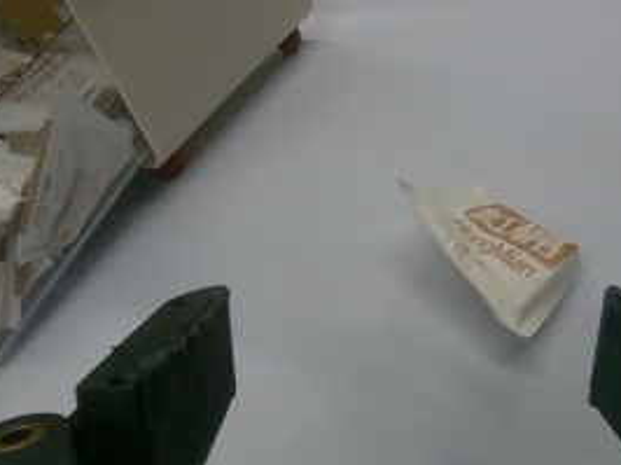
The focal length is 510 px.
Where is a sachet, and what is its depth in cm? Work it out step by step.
Pixel: (503, 251)
Edge pixels: (419, 213), (561, 298)
Span in pixels = √((561 − 419)² + (298 − 213)²) = 165 px
Real span ≈ 5.5 cm
Depth = focal length × real span / span in pixels = 510 × 5.5 / 165 = 17.0 cm
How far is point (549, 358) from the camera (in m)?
0.158
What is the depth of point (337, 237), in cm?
20.6
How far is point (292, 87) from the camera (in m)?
0.288
